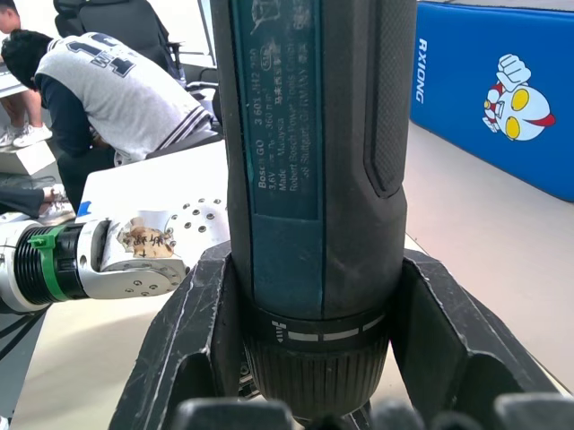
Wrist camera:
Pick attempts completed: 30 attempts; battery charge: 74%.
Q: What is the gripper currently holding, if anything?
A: The gripper is holding a dark Bosch cordless screwdriver.
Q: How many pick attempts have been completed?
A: A total of 30 pick attempts have been completed.
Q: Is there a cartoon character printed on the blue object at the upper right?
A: Yes, there is.
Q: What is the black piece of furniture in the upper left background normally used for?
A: Sitting on.
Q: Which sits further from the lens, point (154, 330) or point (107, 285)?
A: Point (107, 285) is farther.
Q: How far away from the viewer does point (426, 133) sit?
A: That's 23.7 inches.
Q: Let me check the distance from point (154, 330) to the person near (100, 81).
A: About 54.7 inches, straight-line.
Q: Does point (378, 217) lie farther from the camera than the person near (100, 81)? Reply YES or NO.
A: NO
